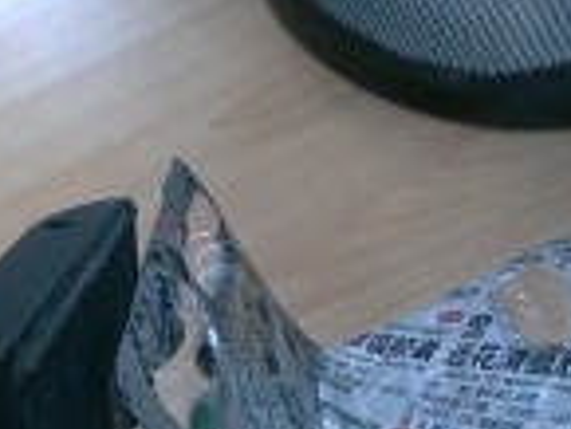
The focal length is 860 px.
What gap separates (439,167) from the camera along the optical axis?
0.267 meters

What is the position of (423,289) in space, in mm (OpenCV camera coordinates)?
(40, 22, 241)

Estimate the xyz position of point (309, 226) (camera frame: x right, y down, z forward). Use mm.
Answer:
(8, 4, 254)

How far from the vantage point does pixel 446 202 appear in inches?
10.19

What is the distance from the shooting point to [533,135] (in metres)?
0.274

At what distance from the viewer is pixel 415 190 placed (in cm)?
26.2

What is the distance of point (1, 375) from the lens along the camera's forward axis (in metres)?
0.074

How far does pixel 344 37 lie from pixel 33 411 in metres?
0.222

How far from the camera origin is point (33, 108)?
0.927ft

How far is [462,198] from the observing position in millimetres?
259

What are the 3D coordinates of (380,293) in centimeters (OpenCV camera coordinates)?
(2.7, 2.3, 24.1)

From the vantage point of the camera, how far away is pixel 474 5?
0.814ft

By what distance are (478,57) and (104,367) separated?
0.648 ft

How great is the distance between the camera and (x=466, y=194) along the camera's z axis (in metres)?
0.260
